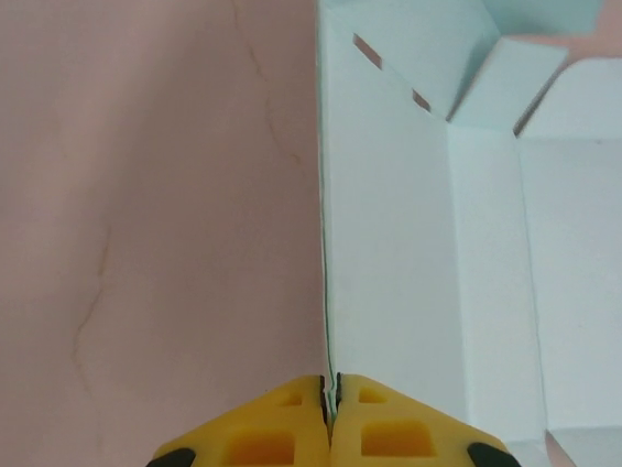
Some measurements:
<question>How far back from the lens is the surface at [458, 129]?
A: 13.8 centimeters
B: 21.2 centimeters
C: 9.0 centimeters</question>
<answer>B</answer>
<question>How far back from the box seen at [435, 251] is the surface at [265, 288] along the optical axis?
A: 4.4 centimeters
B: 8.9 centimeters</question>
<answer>A</answer>
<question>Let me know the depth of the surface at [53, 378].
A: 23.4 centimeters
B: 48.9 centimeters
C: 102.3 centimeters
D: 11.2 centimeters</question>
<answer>A</answer>
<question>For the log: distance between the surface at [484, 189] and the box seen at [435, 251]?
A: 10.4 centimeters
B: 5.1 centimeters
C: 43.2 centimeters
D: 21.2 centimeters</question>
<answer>B</answer>
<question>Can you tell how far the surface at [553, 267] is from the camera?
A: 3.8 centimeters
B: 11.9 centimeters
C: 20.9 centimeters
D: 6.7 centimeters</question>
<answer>C</answer>
